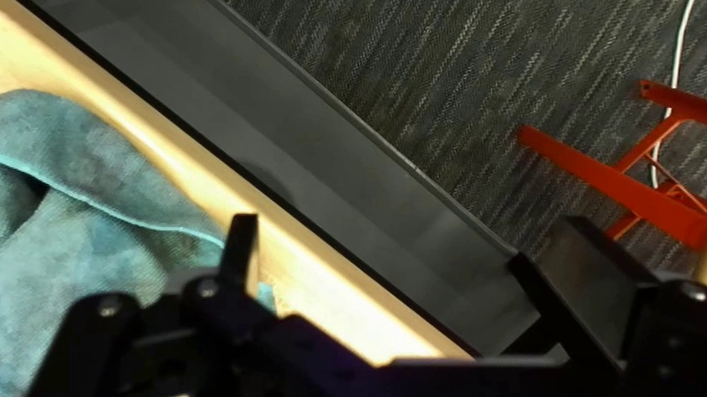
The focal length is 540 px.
How far away does point (331,210) sit from the point where this was shot?
(A) 2 feet
(B) 5 feet
Answer: (B)
How far away does point (401,75) sit from the point where this was shot?
(A) 4 feet
(B) 9 feet
Answer: (A)
Is point (232,47) farther from the camera than point (29,116), or is it the other way around?
(A) point (232,47)
(B) point (29,116)
Answer: (A)
Estimate the camera's range to point (315,212). Roughly is fine.
Answer: 5 feet
Estimate the real-world distance between point (29,116) and point (315,212). Roughly is fine.
Answer: 4 feet
Of point (8,67) and point (220,39), which lies nearer to the camera?
(A) point (220,39)
(B) point (8,67)
Answer: (B)
